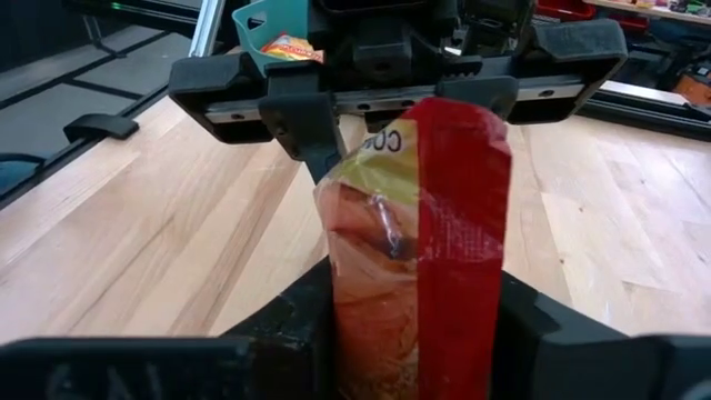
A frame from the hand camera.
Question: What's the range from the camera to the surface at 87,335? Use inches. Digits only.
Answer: 7.9

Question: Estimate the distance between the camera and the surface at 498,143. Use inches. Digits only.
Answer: 2.6

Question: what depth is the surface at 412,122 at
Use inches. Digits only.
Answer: 2.8

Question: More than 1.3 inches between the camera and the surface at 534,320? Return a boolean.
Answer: True

